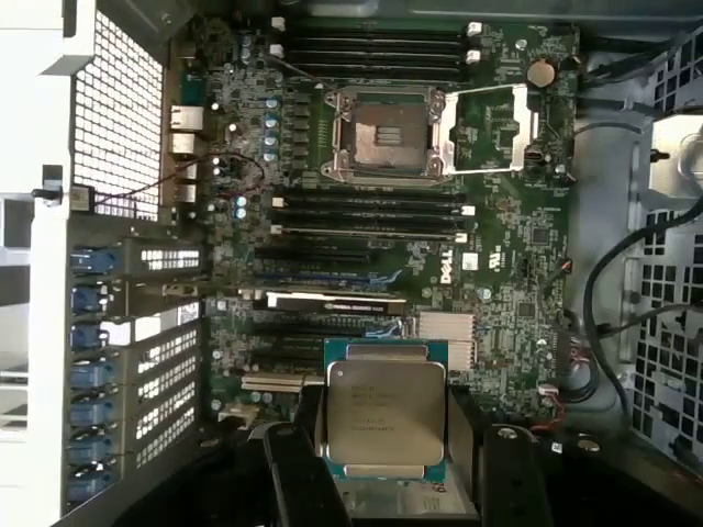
Of the cpu at column 387, row 412 and the spot at pixel column 133, row 340, which is a longer way from the camera?
A. the spot at pixel column 133, row 340
B. the cpu at column 387, row 412
Answer: A. the spot at pixel column 133, row 340
Is the spot at pixel column 433, row 161 less than 100 millimetres away from where the picture was taken?
A. Yes
B. No
Answer: B. No
What's the distance from my viewpoint to the spot at pixel column 576, row 189?
A. 510 millimetres
B. 353 millimetres
Answer: B. 353 millimetres
Estimate the camera's range to the spot at pixel column 553, row 236.
A. 341 millimetres
B. 725 millimetres
C. 497 millimetres
D. 1057 millimetres
Answer: A. 341 millimetres
Is the spot at pixel column 398, row 35 out past 800 millimetres from the camera?
A. No
B. Yes
Answer: A. No
depth from camera for the spot at pixel column 4, row 245
A. 336 millimetres
B. 539 millimetres
Answer: A. 336 millimetres
camera to the spot at pixel column 614, row 376 distance pls
A. 327 millimetres
B. 161 millimetres
Answer: A. 327 millimetres
